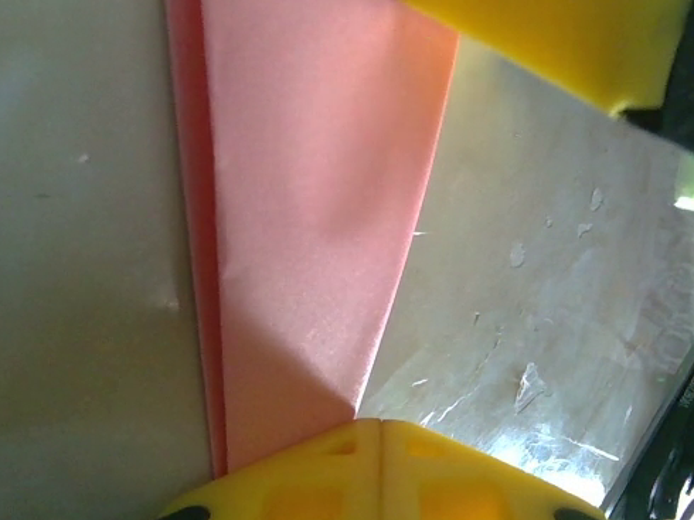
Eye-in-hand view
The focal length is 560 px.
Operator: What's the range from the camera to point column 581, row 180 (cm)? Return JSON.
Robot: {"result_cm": 14.7}
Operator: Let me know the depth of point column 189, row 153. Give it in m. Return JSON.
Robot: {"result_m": 0.062}
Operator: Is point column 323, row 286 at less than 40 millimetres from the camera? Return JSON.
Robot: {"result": false}
